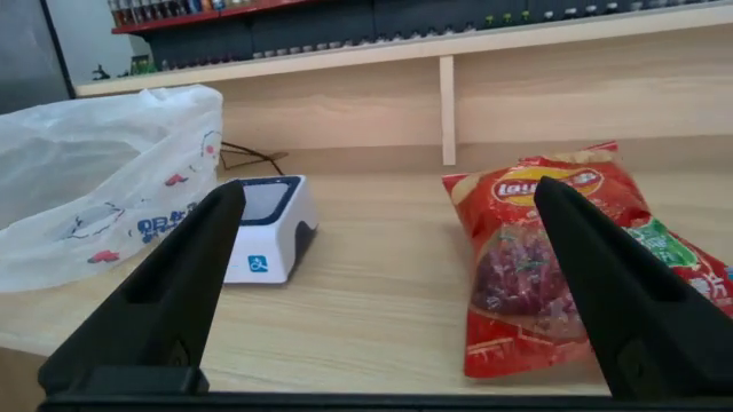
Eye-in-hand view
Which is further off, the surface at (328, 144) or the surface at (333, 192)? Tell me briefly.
The more distant is the surface at (328, 144).
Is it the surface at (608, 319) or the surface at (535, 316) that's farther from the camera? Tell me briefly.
The surface at (535, 316).
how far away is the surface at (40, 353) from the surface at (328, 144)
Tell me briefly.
Estimated: 501 mm.
